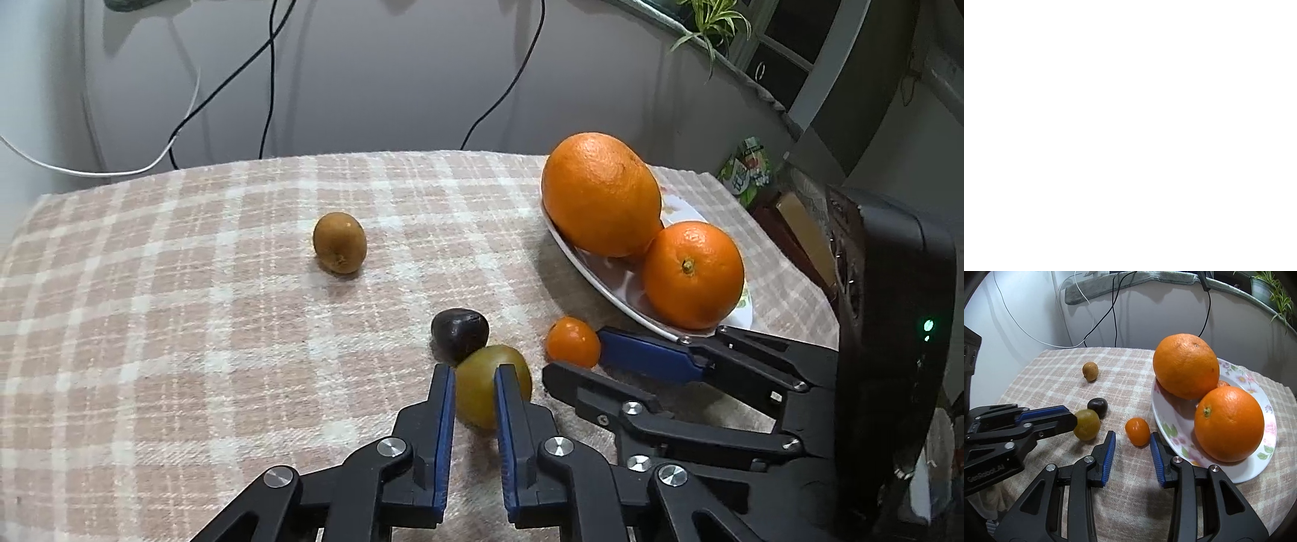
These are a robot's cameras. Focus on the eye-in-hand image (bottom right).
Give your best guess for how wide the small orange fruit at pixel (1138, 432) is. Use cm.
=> About 2.3 cm across.
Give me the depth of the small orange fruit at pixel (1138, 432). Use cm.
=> 11.9 cm.
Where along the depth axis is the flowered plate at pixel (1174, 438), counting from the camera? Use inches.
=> About 3.9 in.
